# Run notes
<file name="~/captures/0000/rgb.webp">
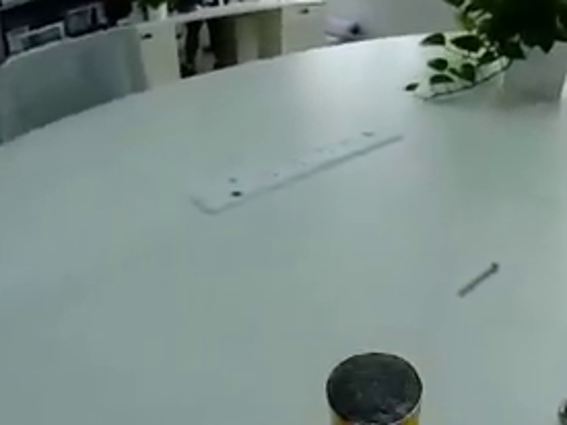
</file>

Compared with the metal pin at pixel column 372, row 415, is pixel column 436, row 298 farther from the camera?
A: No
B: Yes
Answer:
B
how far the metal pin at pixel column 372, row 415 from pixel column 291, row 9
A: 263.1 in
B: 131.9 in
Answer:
B
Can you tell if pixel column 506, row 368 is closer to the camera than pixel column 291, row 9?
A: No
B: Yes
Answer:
B
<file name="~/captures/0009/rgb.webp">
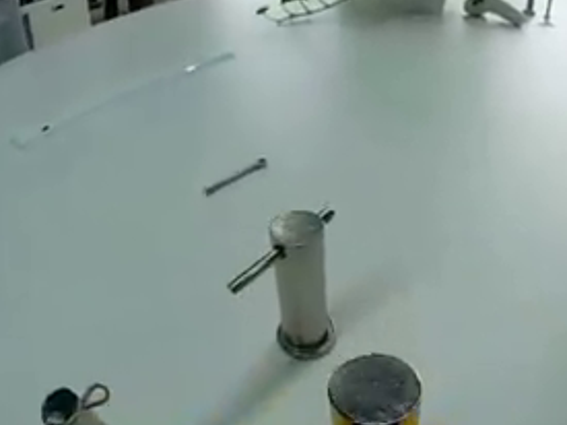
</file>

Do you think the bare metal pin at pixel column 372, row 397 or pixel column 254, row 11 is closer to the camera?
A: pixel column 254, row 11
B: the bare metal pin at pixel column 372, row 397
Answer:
B
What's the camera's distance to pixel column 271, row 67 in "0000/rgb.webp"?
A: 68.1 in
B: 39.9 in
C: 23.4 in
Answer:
B
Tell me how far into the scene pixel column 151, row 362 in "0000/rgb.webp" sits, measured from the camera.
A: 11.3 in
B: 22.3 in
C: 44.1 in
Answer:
A
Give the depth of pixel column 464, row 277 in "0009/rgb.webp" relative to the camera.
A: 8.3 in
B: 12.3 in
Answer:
A
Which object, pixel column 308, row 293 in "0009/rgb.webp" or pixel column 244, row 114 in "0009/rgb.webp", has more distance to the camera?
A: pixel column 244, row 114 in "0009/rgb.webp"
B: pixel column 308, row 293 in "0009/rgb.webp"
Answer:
A
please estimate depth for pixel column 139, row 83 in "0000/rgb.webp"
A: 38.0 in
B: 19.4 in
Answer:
A
